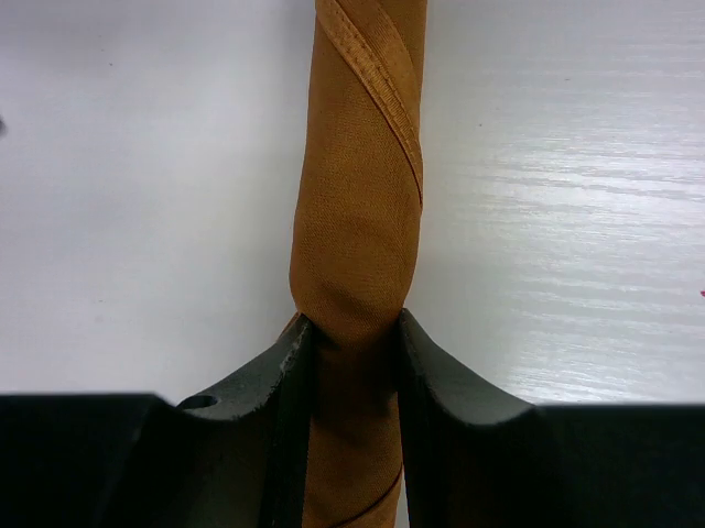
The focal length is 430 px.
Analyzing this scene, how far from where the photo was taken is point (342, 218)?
0.128 m

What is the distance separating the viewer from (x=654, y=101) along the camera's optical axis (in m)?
0.131

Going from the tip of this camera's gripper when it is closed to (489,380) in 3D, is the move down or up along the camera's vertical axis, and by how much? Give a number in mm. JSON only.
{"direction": "down", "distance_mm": 20}

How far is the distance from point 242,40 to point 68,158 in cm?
9.4

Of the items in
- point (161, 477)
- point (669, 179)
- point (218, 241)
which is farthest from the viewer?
point (218, 241)

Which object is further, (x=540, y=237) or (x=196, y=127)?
(x=196, y=127)

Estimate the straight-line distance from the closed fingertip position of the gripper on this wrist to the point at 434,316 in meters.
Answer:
0.028

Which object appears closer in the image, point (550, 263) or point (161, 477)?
point (161, 477)

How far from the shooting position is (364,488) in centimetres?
13.6

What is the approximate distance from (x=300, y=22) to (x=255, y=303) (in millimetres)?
106

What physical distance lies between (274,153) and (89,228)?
9.1 centimetres

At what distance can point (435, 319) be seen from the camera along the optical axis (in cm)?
15.0

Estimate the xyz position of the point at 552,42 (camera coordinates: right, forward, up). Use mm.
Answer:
(63, 138, 72)

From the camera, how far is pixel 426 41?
0.148m

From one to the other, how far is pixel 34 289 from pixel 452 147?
7.54 inches

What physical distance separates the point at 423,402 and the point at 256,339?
93 mm

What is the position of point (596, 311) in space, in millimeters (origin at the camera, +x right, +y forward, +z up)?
(76, 137, -15)

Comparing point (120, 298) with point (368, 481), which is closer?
point (368, 481)

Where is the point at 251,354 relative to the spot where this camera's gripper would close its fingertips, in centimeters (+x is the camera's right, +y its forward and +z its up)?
(-4.0, 1.8, -1.6)

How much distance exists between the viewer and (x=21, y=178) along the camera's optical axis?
194 mm

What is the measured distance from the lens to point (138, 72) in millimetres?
177

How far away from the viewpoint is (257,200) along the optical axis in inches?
6.49

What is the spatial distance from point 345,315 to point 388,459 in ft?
0.166

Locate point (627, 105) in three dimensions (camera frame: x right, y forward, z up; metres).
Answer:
(0.084, 0.133, 0.050)

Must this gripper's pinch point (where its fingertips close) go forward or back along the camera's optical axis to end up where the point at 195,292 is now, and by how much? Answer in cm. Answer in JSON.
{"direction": "forward", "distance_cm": 2.3}

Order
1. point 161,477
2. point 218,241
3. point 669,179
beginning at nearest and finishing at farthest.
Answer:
point 161,477 → point 669,179 → point 218,241

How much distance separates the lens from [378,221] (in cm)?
12.9
